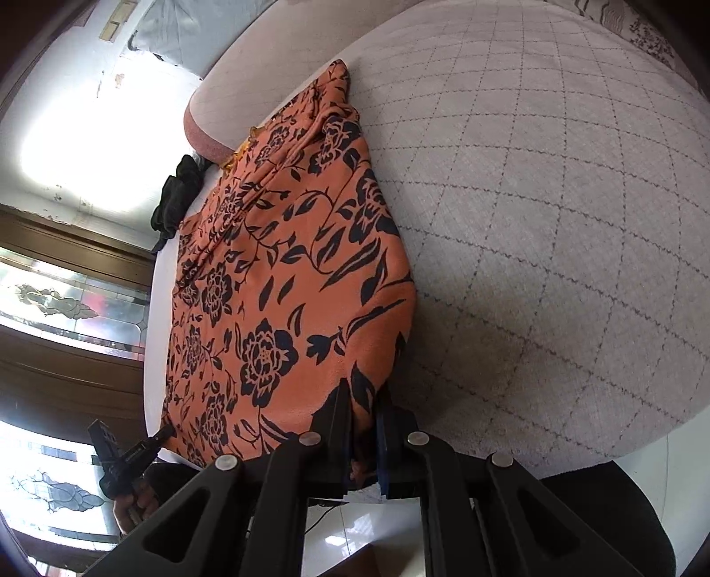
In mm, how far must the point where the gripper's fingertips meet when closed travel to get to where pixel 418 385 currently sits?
28

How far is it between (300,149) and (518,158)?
0.757ft

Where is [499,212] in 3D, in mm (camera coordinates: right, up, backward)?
(72, 51, -121)

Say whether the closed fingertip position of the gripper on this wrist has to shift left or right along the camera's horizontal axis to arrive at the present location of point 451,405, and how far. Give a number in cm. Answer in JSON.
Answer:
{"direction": "right", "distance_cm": 4.2}

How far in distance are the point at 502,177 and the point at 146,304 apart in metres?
1.489

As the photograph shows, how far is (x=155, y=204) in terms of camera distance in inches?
38.25

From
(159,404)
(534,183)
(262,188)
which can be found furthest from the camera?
(159,404)

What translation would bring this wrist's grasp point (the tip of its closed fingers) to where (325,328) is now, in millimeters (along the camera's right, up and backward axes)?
(-22, 26, -36)

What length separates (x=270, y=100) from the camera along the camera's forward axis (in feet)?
1.541

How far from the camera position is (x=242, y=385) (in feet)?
0.710

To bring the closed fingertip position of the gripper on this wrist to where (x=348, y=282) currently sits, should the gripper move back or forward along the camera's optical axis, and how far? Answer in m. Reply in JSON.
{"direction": "forward", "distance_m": 0.036}

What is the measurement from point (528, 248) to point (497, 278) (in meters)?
0.022

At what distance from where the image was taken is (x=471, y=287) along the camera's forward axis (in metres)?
0.125

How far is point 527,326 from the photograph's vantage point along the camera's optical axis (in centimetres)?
10.4

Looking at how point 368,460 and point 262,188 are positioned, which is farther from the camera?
point 262,188

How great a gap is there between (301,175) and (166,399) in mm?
417

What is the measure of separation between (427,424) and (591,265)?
0.358ft

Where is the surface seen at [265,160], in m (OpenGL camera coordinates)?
(-0.129, 0.204, -0.312)

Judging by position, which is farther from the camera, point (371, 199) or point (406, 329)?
point (371, 199)

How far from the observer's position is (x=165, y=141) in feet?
2.311

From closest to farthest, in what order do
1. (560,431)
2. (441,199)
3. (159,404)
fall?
(560,431) → (441,199) → (159,404)

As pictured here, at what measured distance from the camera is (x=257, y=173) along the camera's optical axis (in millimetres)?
301

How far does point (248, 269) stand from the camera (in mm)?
258

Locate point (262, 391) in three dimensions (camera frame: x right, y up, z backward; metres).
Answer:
(-0.076, -0.061, -0.195)

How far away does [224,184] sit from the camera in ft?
1.317

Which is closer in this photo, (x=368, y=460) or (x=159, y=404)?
(x=368, y=460)

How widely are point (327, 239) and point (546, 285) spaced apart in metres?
0.148
